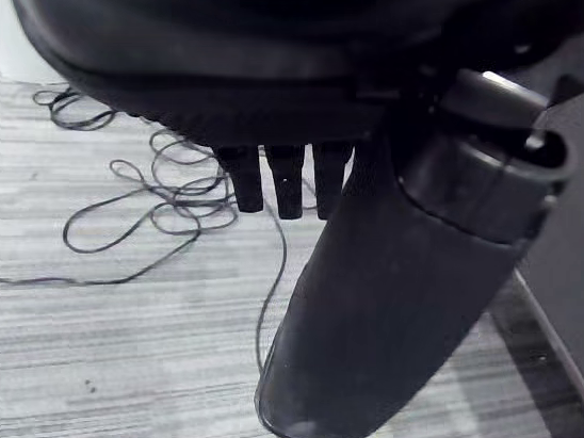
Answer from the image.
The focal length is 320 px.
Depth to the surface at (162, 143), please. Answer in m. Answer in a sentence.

The depth is 0.999 meters.

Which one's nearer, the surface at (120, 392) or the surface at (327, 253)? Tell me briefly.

The surface at (327, 253), by the look of it.

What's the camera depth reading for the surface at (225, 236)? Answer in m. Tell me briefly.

Estimated at 0.814 meters.

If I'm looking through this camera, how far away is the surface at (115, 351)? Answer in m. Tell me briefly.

Estimated at 0.610 meters.

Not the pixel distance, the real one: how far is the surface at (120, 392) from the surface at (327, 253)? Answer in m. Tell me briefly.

About 0.637 meters, straight-line.

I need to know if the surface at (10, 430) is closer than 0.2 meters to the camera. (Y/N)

N.

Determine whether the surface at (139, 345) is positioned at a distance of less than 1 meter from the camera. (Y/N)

Y.

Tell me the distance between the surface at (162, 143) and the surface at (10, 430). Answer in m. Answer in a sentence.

That's roughly 0.730 meters.

